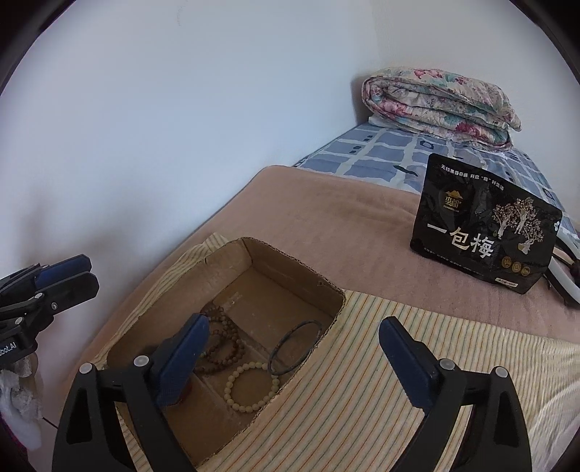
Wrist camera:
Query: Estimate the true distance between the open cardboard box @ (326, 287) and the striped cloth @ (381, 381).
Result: 4.7 inches
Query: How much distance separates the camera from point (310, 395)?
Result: 7.7 inches
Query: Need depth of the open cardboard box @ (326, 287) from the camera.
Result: 8.7 inches
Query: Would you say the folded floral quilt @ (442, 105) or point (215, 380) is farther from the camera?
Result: the folded floral quilt @ (442, 105)
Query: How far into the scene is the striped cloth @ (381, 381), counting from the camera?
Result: 7.5 inches
